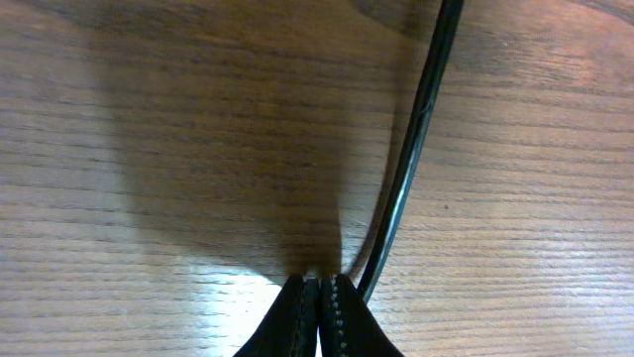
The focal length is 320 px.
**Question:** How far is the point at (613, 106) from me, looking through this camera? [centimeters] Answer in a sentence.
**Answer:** From the viewpoint of this photo, the point at (613, 106) is 9.4 centimeters away.

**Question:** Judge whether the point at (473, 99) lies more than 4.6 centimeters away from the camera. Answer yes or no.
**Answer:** Yes.

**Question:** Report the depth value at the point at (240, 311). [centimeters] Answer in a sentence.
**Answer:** The point at (240, 311) has a depth from the camera of 10.0 centimeters.

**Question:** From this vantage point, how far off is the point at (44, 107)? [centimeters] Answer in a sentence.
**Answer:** The point at (44, 107) is at a depth of 7.0 centimeters.

